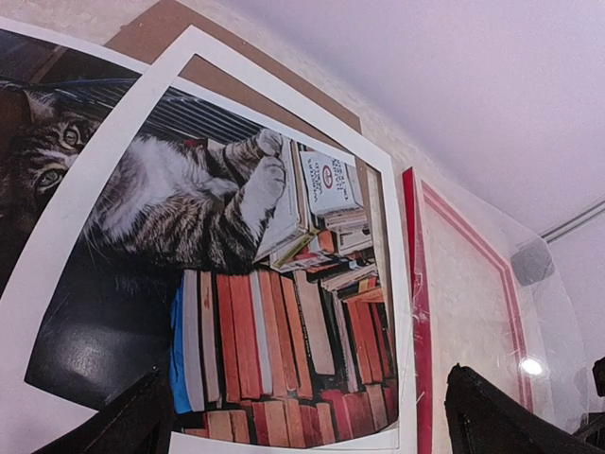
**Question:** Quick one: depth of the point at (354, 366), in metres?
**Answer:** The depth is 0.234m.

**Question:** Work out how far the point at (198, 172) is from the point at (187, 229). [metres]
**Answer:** That's roughly 0.049m.

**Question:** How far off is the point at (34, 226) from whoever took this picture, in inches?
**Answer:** That's 5.5in.

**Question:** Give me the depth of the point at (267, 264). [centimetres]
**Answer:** It's roughly 23.0cm from the lens.

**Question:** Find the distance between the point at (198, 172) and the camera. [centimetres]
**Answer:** Roughly 23.1cm.

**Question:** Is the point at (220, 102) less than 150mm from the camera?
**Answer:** no

